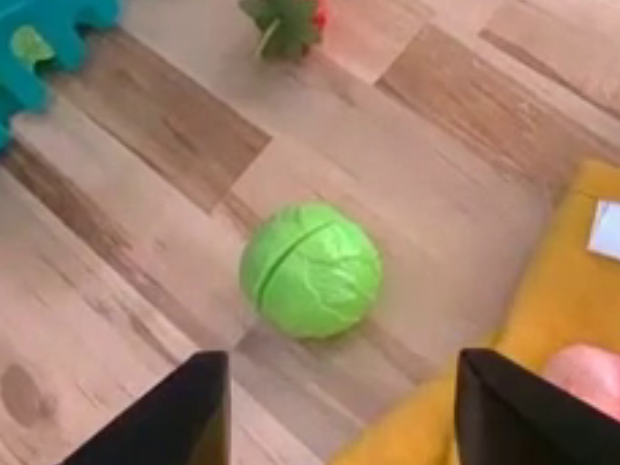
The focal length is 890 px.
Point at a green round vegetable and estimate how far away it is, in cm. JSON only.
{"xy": [311, 259], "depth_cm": 31.8}
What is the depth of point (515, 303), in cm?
32.0
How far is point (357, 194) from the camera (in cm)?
36.6
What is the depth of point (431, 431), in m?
0.311
